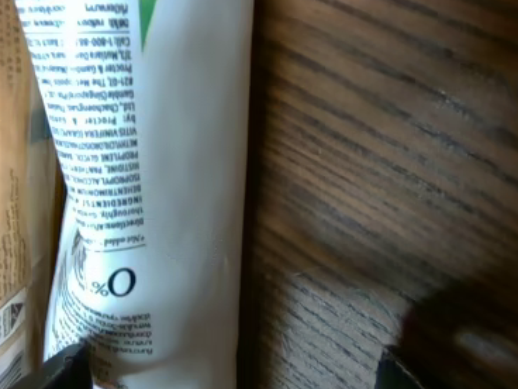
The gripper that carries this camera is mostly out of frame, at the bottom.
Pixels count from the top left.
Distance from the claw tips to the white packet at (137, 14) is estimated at 0.070 meters.
